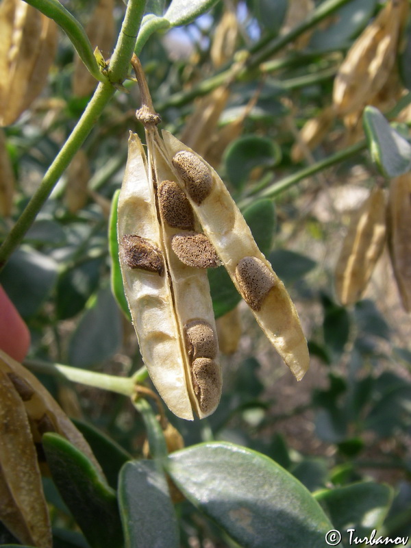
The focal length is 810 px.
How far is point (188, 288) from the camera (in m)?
0.085
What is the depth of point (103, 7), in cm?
13.0
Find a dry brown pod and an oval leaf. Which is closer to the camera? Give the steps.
Dry brown pod: pixel (165, 285), depth ~ 8.4 cm
Oval leaf: pixel (96, 332), depth ~ 12.7 cm
Comparison: 8.4 < 12.7
Closer: dry brown pod
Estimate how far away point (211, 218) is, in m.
0.084
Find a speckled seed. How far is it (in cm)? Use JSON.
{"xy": [206, 383], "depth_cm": 8.2}
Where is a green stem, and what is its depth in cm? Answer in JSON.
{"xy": [302, 174], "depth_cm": 11.9}
